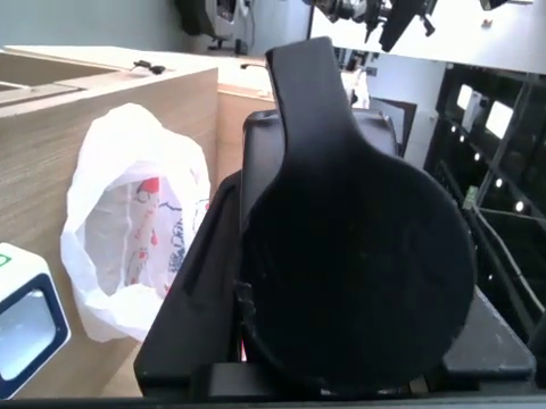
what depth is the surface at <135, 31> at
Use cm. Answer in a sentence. In this image, the depth of the surface at <135, 31> is roughly 164.4 cm.
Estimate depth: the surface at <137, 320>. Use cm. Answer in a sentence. From the viewpoint of this photo, the surface at <137, 320> is 50.1 cm away.
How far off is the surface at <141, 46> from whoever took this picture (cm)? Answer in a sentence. The z-distance from the camera to the surface at <141, 46> is 170.7 cm.
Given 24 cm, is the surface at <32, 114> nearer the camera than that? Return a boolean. false
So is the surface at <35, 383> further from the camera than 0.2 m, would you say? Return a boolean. true
